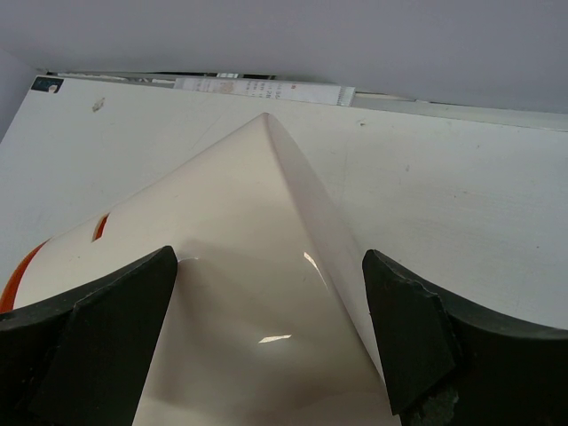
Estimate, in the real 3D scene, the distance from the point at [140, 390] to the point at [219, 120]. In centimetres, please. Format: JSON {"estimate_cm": 45.7}
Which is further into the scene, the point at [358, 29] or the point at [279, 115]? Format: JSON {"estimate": "point at [279, 115]"}
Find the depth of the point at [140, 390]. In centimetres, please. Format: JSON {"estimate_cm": 11.3}
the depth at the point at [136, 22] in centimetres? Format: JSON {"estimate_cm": 50.3}
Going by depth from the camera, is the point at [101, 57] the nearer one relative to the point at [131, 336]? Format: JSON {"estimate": false}
